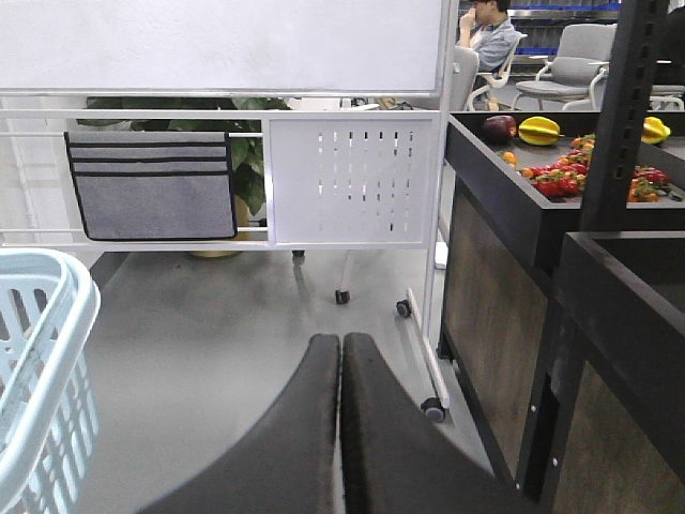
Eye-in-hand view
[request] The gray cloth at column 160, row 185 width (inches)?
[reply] 15.9 inches
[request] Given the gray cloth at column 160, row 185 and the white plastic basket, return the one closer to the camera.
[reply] the white plastic basket
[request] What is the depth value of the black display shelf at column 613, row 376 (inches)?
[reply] 27.1 inches
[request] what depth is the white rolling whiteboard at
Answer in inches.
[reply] 51.2 inches
